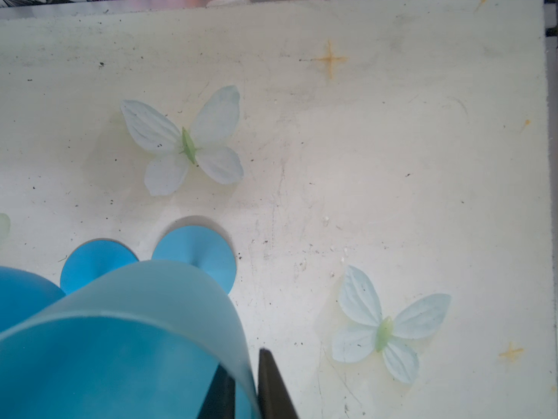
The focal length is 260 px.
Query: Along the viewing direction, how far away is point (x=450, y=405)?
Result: 260mm
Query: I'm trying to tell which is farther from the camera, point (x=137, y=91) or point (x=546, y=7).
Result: point (x=546, y=7)
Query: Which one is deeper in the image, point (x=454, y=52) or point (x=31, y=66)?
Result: point (x=454, y=52)
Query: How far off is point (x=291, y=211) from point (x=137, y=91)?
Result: 170mm
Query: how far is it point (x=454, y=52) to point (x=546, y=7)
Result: 93mm
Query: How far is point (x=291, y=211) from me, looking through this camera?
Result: 237mm
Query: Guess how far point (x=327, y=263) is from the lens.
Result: 242mm
